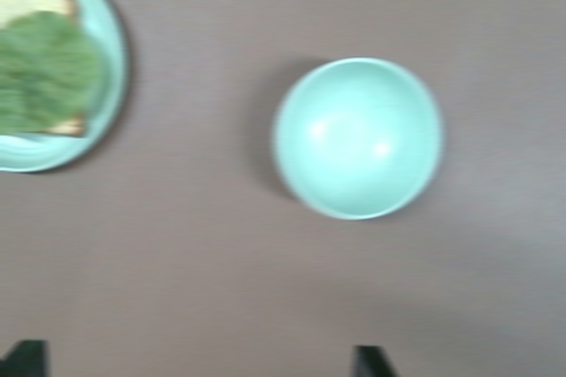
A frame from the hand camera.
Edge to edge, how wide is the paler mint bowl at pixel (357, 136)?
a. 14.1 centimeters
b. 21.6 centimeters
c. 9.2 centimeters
a.
